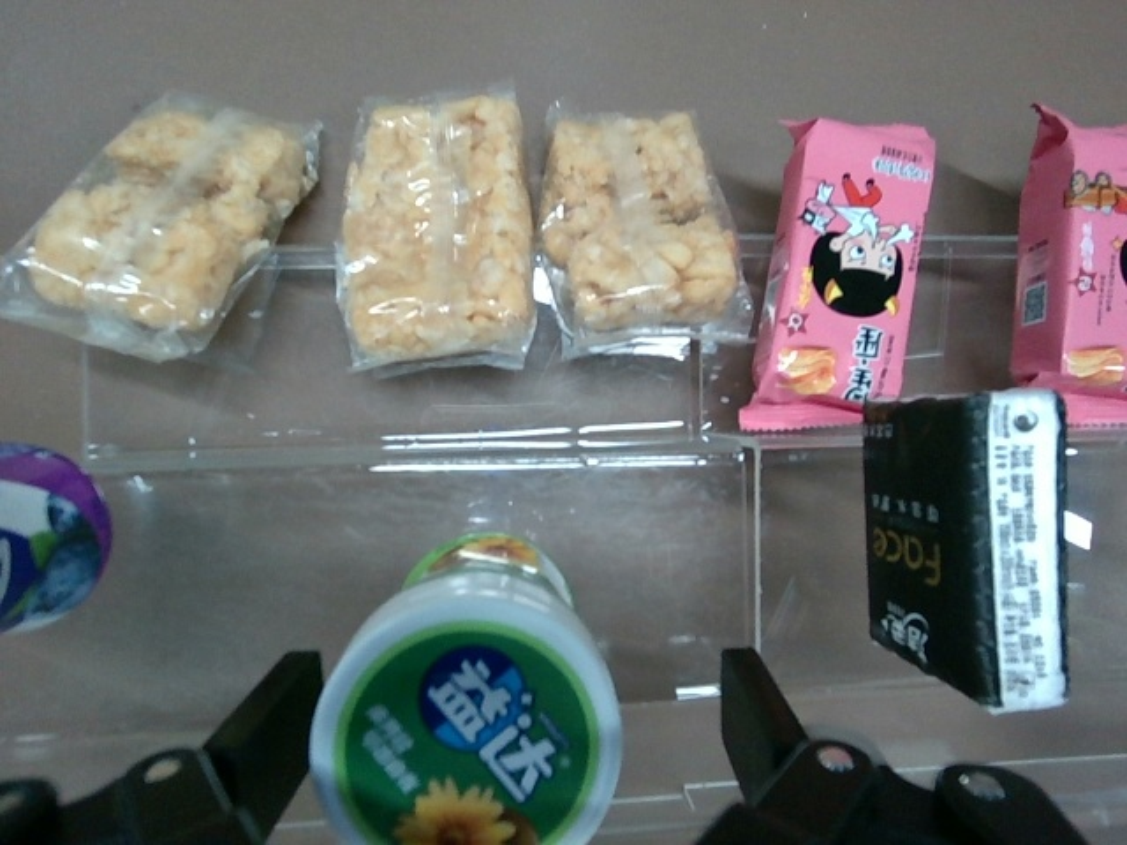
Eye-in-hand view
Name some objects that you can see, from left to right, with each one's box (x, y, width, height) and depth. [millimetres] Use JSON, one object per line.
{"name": "purple container", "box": [0, 442, 111, 190], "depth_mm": 166}
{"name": "clear acrylic display stand", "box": [0, 238, 1127, 607], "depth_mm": 279}
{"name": "wrapped rice cracker", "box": [0, 93, 320, 268], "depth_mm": 224}
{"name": "wrapped rice cracker", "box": [336, 92, 201, 283], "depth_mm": 245}
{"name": "wrapped rice cracker", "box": [539, 109, 213, 248], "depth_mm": 243}
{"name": "pink snack package", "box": [740, 118, 195, 313], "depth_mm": 232}
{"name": "black tissue pack", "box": [863, 389, 206, 324], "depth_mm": 157}
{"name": "pink snack package", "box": [1011, 104, 116, 322], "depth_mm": 240}

